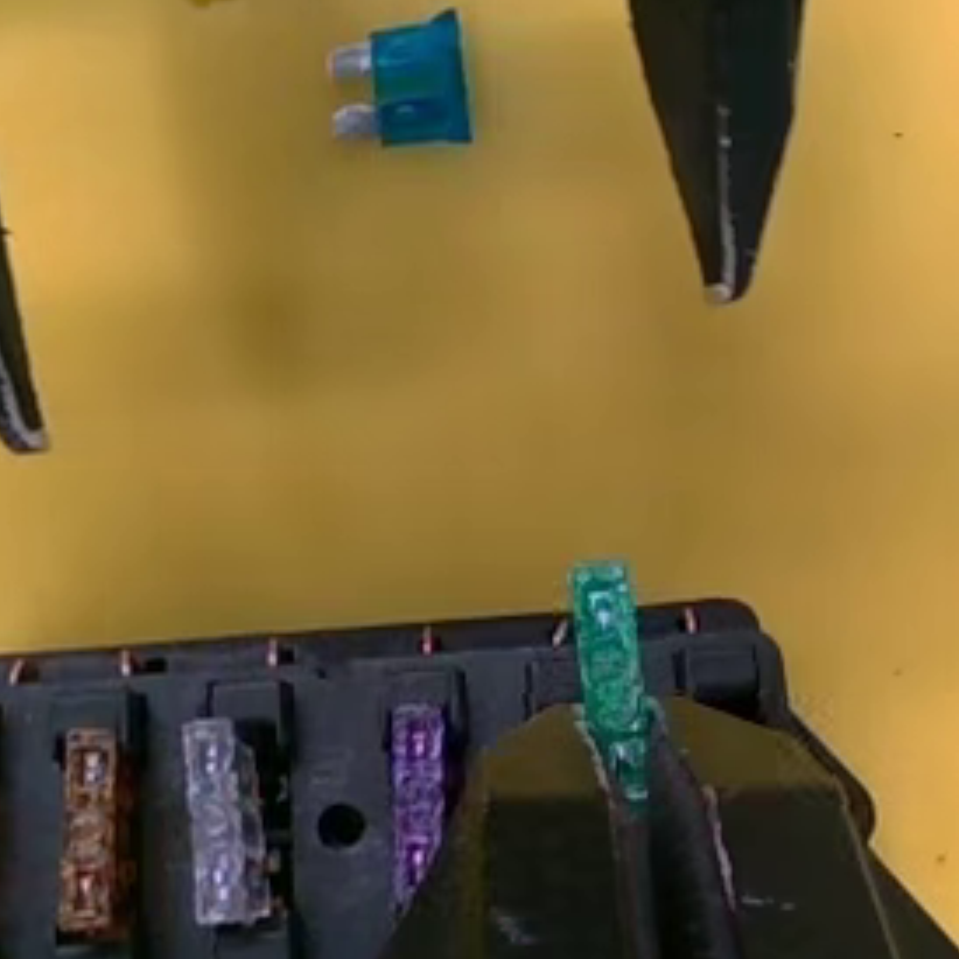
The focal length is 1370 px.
With a dark bar growing down from the image's top, would the green fuse at (600,649) stay uncovered longer than the teal fuse at (407,82)?
Answer: yes
Does the green fuse at (600,649) sit sideways between the teal fuse at (407,82) and the image's right edge?
Answer: yes
For a person standing opposite the camera and facing it, which side of the green fuse at (600,649) is the teal fuse at (407,82) on from their point of view, left or right?
Answer: right
Suppose a sound pulse were emitted from the camera. Which would it hit later, the teal fuse at (407,82) or the green fuse at (600,649)?
Answer: the teal fuse
